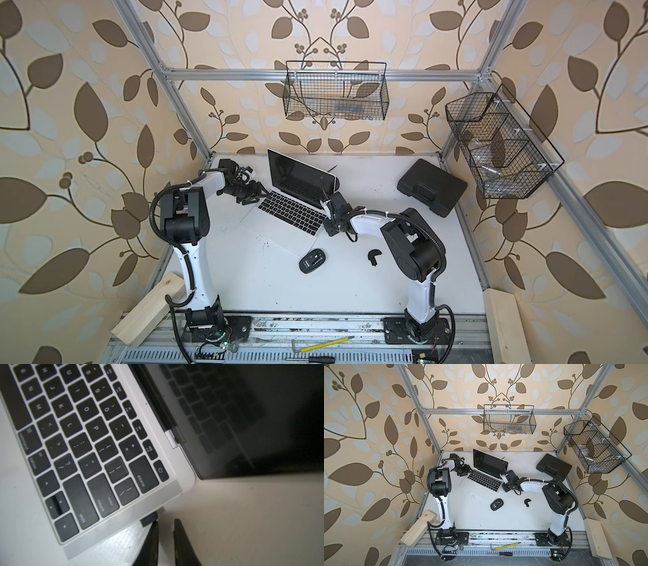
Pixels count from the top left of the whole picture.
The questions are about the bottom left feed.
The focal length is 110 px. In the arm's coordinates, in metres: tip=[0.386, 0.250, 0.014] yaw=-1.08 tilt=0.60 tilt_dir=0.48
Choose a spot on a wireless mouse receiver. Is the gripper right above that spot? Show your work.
Wireless mouse receiver: pixel (149, 518)
Going straight down, the gripper lands at: (163, 528)
Error right in the image ≈ -0.011 m
Error up in the image ≈ 0.008 m
Image right, in the arm's axes = (cos(yaw), sin(yaw)) = (cos(-1.08), sin(-1.08)) = (0.471, -0.882)
Image up, in the arm's axes = (-sin(yaw), cos(yaw)) = (0.882, 0.471)
Move = error right × image right + error up × image up = -0.011 × (0.471, -0.882) + 0.008 × (0.882, 0.471) = (0.002, 0.013) m
New position = tip + move = (0.386, 0.250) + (0.002, 0.013) = (0.388, 0.263) m
Distance to move = √(0.002² + 0.013²) = 0.013 m
Lined up (within 0.02 m)? 0.013 < 0.02, so yes
